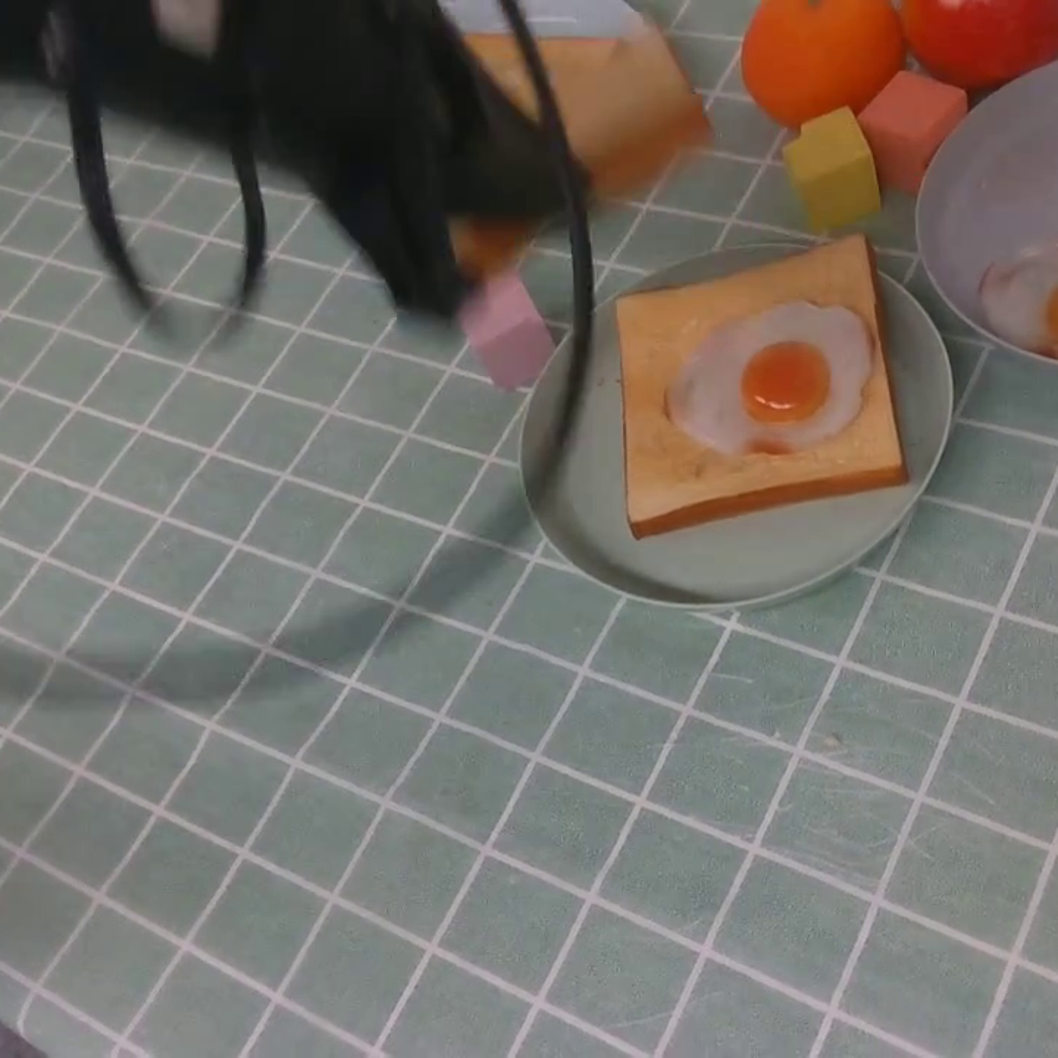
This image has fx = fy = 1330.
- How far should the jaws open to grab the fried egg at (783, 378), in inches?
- It's about 3.3 inches across.
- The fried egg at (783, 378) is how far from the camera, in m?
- 0.561 meters or so.
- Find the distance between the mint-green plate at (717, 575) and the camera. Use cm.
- It's roughly 55.9 centimeters from the lens.
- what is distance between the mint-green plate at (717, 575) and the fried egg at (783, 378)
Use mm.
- Around 88 millimeters.
